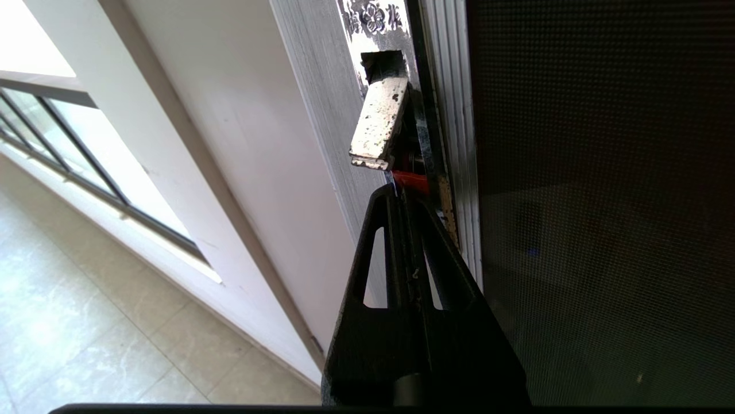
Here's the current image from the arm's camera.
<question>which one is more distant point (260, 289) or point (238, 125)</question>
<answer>point (260, 289)</answer>
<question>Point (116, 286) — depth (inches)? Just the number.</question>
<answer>91.7</answer>
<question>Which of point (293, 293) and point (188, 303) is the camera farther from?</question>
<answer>point (188, 303)</answer>
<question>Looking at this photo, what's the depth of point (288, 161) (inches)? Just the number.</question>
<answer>23.0</answer>
